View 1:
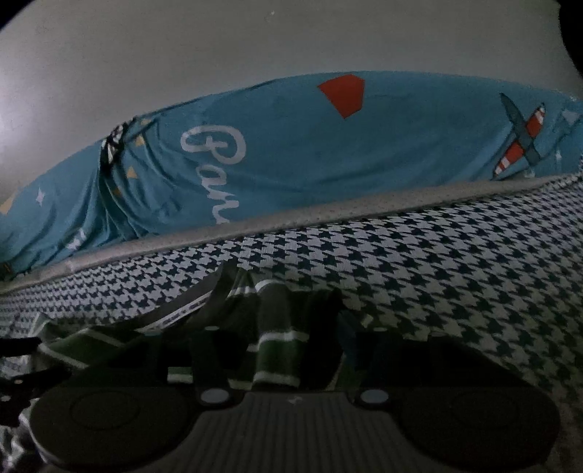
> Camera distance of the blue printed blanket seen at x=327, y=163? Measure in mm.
316 mm
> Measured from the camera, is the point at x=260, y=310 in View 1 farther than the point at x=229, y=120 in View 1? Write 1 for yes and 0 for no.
0
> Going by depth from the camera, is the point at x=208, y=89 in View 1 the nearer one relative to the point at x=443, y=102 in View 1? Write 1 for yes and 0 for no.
0
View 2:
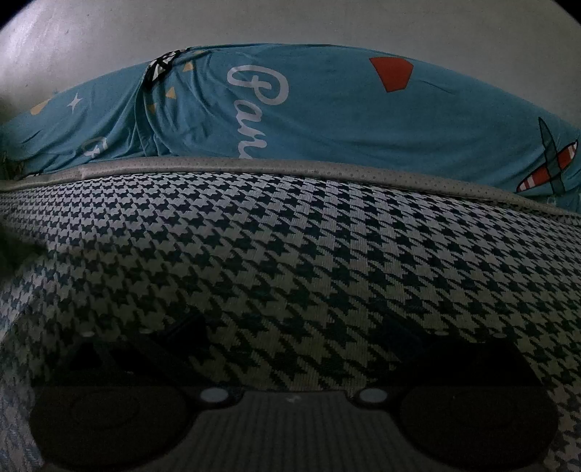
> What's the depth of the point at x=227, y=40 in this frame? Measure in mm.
324 mm
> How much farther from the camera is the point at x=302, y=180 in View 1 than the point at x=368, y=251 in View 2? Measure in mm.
126 mm
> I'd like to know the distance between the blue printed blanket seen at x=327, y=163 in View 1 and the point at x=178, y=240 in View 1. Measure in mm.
209 mm
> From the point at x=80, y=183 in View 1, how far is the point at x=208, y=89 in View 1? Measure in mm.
245 mm
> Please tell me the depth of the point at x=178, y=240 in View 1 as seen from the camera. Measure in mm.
327 mm
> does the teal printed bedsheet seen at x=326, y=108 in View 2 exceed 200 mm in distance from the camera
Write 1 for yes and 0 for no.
1
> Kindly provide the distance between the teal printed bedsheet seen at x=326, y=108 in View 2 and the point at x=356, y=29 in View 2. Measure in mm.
166 mm
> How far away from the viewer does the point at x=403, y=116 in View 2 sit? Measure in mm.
287 mm
